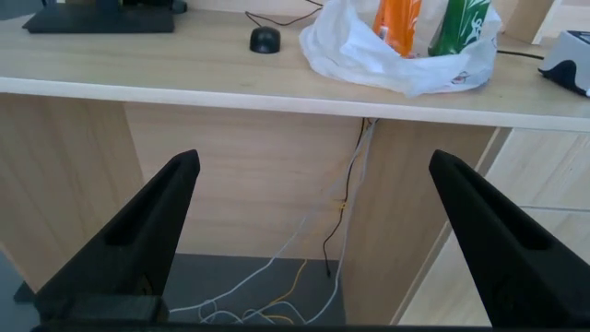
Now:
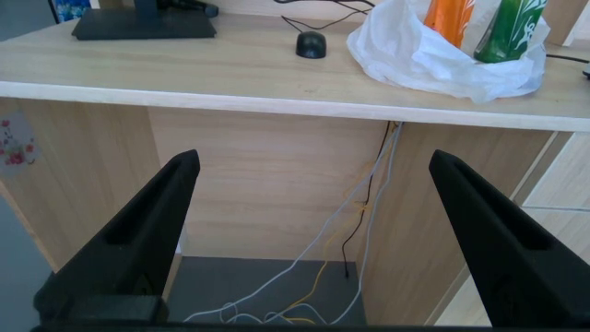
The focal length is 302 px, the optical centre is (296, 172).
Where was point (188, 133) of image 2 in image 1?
[164, 129]
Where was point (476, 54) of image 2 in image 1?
[428, 50]
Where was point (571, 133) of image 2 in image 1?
[509, 129]
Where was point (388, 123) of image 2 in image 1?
[362, 120]
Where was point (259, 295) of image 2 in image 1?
[238, 292]
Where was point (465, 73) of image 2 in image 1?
[393, 66]
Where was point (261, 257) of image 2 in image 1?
[242, 255]
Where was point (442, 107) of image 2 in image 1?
[377, 101]
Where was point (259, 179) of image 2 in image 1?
[237, 176]
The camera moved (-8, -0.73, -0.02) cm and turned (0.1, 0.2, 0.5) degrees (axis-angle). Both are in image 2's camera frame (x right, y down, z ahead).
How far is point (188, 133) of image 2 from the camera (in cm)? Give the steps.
Same point in image 1: (164, 129)
Lens distortion: small
Corrected for the turn = (164, 129) rotated by (-0.1, -0.2, -0.5) degrees = (162, 131)
Disparity in x = 162 − 188 = -26 px
Pixels from centre = 162 − 296 = -134 px
Depth = (focal length × move right − pixels from centre × move ahead) ÷ disparity = (302 × (-8) − (-134) × (-0.02)) ÷ (-26) = (-2416 − 2.68) ÷ (-26) = -2418.68 ÷ (-26) = 93.0 cm
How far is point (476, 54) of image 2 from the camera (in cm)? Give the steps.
Same point in image 1: (428, 50)
Lens distortion: small
Corrected for the turn = (428, 50) rotated by (-0.1, -0.2, -0.5) degrees = (426, 50)
Disparity in x = 426 − 476 = -50 px
Pixels from centre = 426 − 296 = 130 px
Depth = (focal length × move right − pixels from centre × move ahead) ÷ disparity = (302 × (-8) − 130 × (-0.02)) ÷ (-50) = (-2416 − (-2.6)) ÷ (-50) = -2413.4 ÷ (-50) = 48.3 cm
